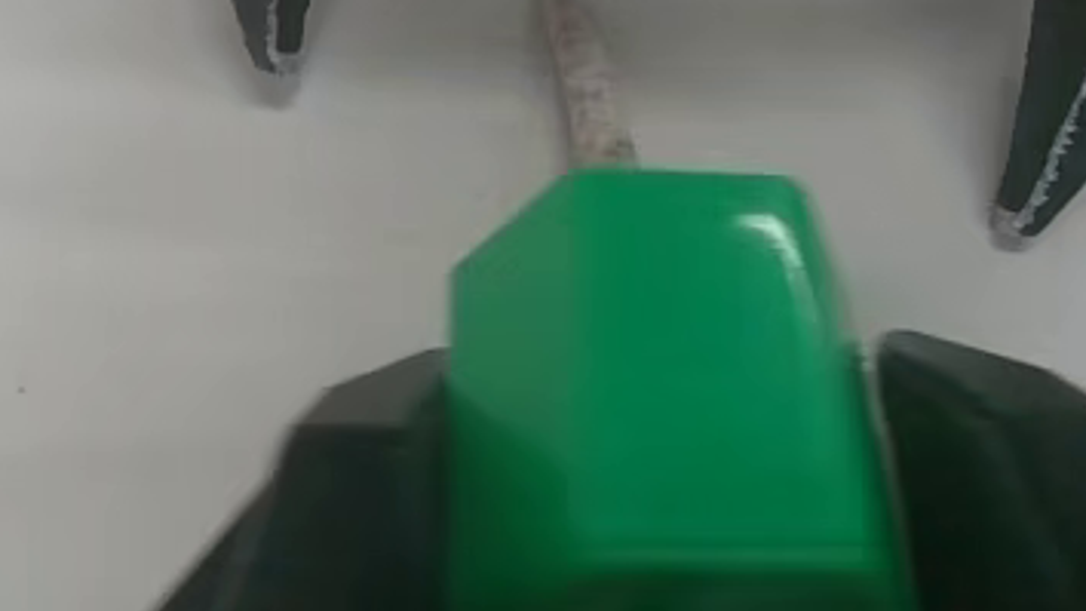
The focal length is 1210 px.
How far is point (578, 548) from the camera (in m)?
0.073
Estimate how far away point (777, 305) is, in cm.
8.4
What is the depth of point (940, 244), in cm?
11.6
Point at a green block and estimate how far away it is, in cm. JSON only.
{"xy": [667, 455], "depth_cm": 7.7}
